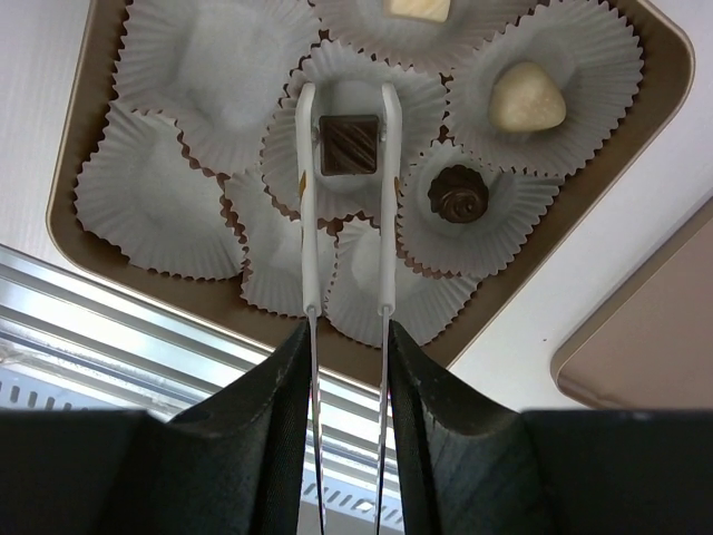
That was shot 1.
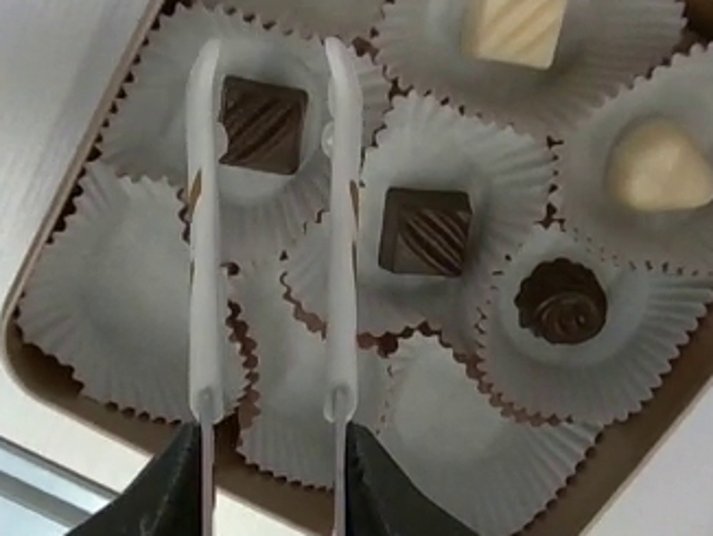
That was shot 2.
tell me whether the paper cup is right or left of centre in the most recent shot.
left
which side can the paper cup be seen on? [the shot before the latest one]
right
